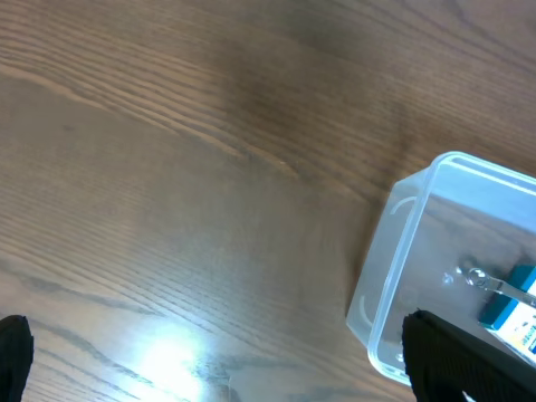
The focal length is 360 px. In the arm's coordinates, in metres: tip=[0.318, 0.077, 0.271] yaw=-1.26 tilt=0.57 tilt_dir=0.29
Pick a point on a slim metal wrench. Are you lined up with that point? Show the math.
Slim metal wrench: pixel (478, 278)
Where the gripper would land: (224, 264)
Error right in the picture ≈ 0.264 m
Error up in the picture ≈ -0.012 m
Picture right, in the arm's axes = (cos(yaw), sin(yaw)) = (cos(-1.26), sin(-1.26)) = (0.306, -0.952)
Picture up, in the arm's axes = (-sin(yaw), cos(yaw)) = (0.952, 0.306)
Move = error right × picture right + error up × picture up = 0.264 × (0.306, -0.952) + (-0.012) × (0.952, 0.306) = (0.069, -0.255) m
Goal = tip + move = (0.318, 0.077) + (0.069, -0.255) = (0.387, -0.178) m
Distance to move = √(0.069² + (-0.255)²) = 0.264 m
Lined up (within 0.02 m)? 0.264 ≥ 0.02, so no
